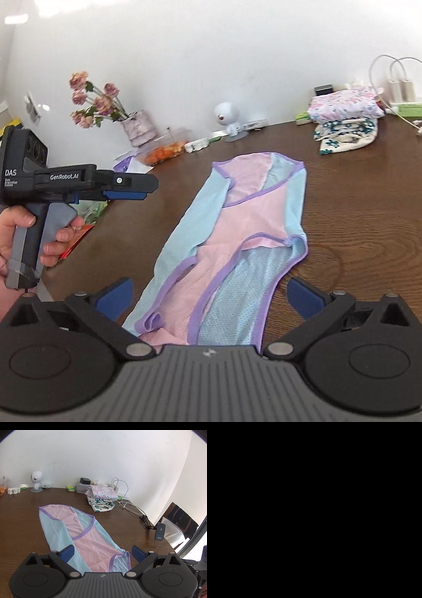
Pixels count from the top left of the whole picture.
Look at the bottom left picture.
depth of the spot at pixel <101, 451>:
0.54 metres.
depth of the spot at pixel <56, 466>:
0.51 metres.
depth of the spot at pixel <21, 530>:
0.25 metres.
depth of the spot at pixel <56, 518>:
0.35 metres.
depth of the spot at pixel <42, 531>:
0.29 metres.
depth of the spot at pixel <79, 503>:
0.52 metres.
